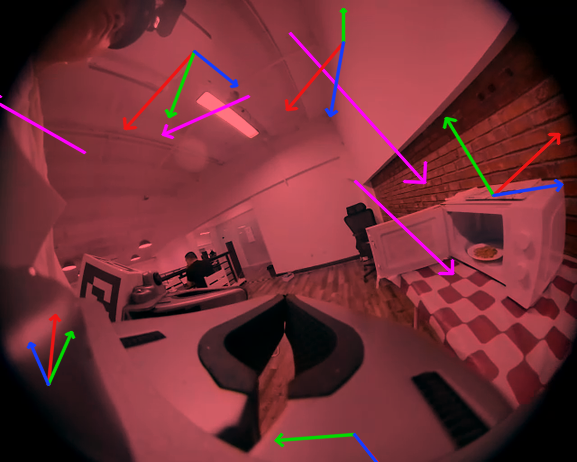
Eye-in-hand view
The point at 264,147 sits 3.01 m from the camera.
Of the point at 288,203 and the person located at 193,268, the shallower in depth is the person located at 193,268.
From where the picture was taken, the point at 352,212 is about 2.17 m away.
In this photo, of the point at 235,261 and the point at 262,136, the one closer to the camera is the point at 262,136.
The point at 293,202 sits 2.97 m from the camera.
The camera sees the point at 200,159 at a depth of 2.88 m.
